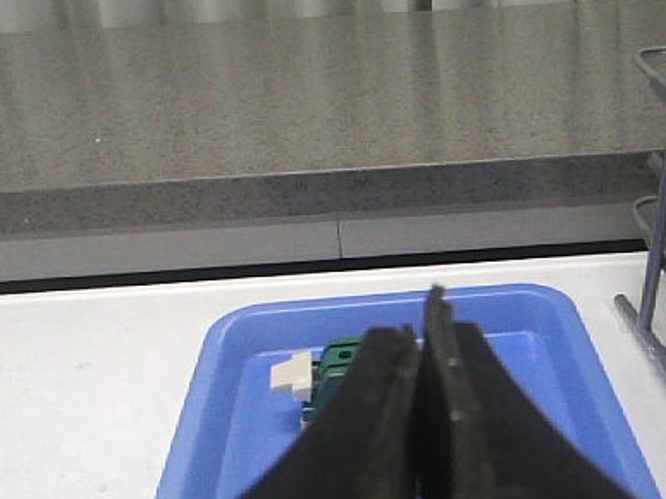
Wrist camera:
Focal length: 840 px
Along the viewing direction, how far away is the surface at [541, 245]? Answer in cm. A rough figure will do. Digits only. 73
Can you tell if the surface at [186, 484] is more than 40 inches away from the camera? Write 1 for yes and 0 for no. 0
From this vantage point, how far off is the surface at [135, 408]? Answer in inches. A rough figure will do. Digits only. 24
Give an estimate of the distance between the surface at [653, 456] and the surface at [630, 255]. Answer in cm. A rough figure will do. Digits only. 25
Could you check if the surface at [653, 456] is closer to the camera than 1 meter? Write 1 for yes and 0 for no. 1
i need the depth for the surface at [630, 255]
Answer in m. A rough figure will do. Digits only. 0.71
